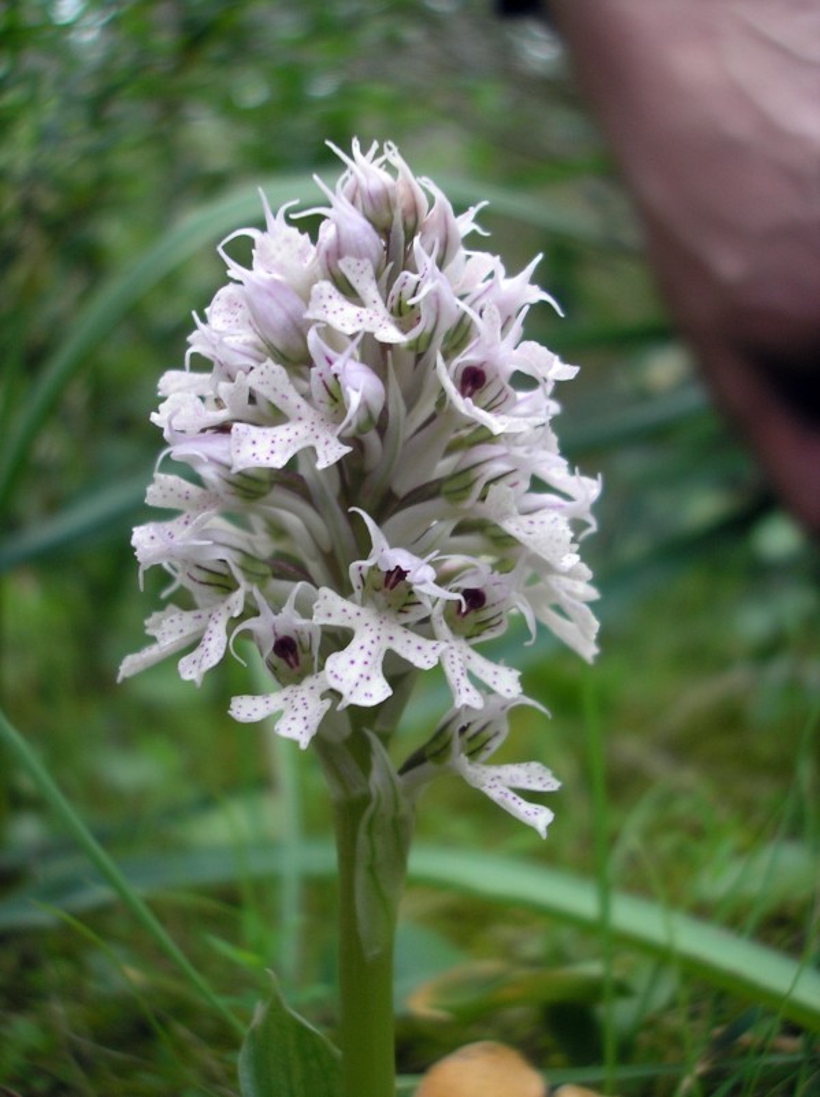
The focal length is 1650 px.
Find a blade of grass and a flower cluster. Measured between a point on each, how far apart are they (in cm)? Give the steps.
Blade of grass: pixel (600, 867), depth ~ 14.7 cm
Flower cluster: pixel (373, 477), depth ~ 13.5 cm
Offset in the image plane ~ 4.0 cm
Depth offset = 14.7 - 13.5 = 1.2 cm
Straight-line distance = sqrt(offset in the image plane**2 + depth offset**2) = sqrt(4.0**2 + 1.2**2) = 4.2 cm
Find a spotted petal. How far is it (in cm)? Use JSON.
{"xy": [368, 649], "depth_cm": 12.5}
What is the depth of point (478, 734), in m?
0.14
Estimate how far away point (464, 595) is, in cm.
13.4
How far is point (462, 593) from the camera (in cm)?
13.4
